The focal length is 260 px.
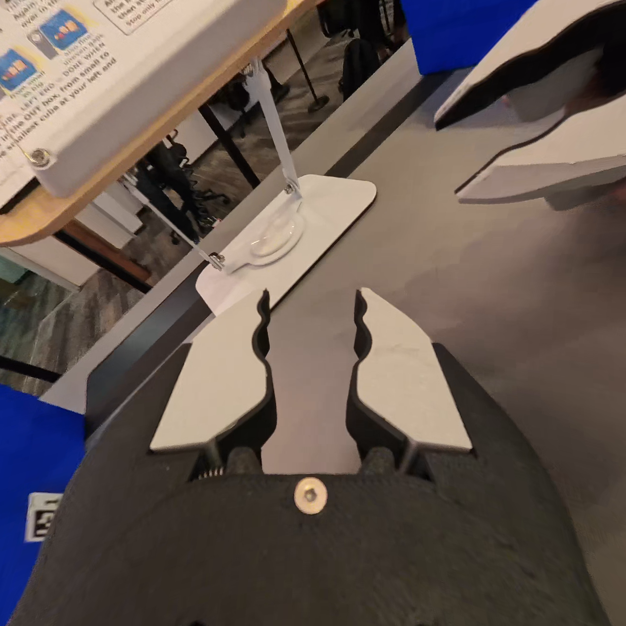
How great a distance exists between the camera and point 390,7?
2.918 meters

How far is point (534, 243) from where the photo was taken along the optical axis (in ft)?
0.573

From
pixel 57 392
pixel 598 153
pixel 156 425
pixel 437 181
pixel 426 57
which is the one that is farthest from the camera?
pixel 57 392

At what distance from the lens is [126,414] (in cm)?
6.7

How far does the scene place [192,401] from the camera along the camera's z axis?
7.1cm

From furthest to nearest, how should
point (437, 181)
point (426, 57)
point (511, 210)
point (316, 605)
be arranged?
point (426, 57)
point (437, 181)
point (511, 210)
point (316, 605)

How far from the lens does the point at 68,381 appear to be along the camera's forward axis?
393 millimetres

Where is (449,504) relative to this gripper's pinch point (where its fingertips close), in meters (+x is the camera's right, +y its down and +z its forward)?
(0.025, 0.045, -0.095)

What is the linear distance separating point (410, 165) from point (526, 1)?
0.584 ft

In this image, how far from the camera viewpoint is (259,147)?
9.628 feet

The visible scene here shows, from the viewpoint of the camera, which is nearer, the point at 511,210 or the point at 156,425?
the point at 156,425

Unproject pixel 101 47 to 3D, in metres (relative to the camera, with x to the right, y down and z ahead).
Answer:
(-0.141, -0.177, 0.175)

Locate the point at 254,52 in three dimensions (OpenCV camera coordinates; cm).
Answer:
(-4.4, -19.4, 19.6)

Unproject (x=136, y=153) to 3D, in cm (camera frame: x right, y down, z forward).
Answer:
(-12.4, -11.2, 18.4)

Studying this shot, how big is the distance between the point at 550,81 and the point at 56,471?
1.462ft

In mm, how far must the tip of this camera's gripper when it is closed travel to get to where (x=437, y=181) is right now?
198

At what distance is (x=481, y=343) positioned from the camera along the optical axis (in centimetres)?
15.8

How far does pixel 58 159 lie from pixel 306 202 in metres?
0.235

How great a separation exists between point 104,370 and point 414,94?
22.58 inches

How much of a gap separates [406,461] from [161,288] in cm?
44.6

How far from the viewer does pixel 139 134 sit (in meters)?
0.179

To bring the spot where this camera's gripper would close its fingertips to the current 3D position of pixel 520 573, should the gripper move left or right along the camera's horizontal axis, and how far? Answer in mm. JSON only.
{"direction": "right", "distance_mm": 32}

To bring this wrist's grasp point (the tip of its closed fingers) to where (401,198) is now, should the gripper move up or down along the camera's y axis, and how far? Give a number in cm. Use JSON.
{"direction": "up", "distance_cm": 10.4}

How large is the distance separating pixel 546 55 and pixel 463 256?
10.9 cm

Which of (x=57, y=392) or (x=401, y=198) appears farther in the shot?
(x=57, y=392)

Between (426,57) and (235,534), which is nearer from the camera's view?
(235,534)

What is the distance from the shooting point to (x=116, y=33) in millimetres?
177
